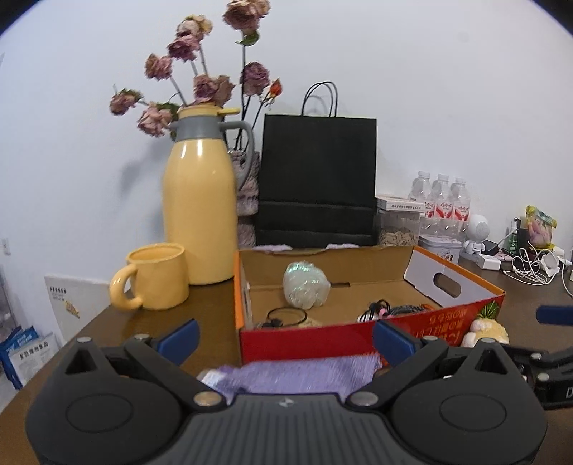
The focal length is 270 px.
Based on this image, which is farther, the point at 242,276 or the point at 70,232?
the point at 70,232

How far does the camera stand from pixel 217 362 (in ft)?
0.855

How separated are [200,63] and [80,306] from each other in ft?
3.164

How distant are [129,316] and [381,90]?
759mm

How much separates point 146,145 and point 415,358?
80.6cm

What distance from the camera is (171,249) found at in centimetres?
41.1

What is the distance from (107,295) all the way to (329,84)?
0.971m

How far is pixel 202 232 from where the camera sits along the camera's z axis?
425 millimetres

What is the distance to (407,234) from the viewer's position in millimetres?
570

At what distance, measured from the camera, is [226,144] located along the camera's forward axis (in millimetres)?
448

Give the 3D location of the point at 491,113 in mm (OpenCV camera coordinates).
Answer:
(642, -453, 553)

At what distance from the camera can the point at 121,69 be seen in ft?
1.840

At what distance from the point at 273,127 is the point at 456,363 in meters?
0.565

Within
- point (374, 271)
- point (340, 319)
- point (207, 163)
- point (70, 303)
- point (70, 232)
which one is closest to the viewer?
point (340, 319)

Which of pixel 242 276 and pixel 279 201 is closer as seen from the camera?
pixel 242 276

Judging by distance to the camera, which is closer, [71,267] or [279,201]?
[279,201]

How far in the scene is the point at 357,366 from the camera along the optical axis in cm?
19.4

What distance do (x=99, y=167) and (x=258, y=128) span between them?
532 mm

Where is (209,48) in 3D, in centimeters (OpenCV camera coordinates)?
(-21.6, -58.9, 54.9)

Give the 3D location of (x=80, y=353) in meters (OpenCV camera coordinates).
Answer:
(-0.074, 0.034, 0.070)

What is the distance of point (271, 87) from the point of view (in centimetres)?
39.9

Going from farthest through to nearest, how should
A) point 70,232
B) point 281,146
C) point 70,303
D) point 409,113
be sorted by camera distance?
point 70,303 → point 70,232 → point 409,113 → point 281,146

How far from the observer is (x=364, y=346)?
0.730ft
